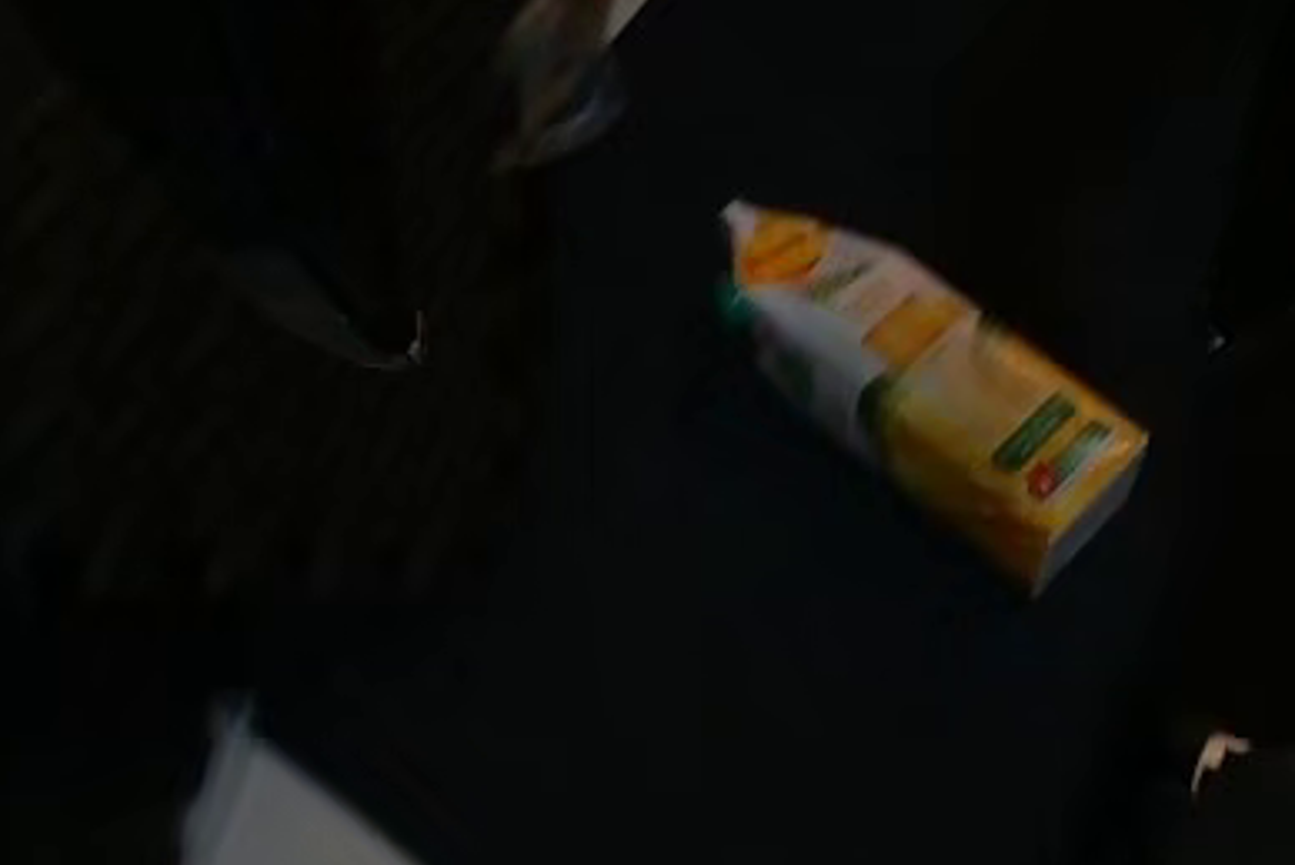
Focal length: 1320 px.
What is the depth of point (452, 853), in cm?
61.3
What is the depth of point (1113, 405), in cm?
65.7
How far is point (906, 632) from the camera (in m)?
0.623
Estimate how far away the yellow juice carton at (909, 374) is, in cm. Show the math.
Actual size ≈ 8.5 cm
Edge pixels: (852, 447), (966, 303)
Size in the image = √((966 - 852)² + (447 - 303)²) = 184 px
Depth = focal length · actual size / size in the image = 1320 · 8.5 / 184 = 61.0 cm
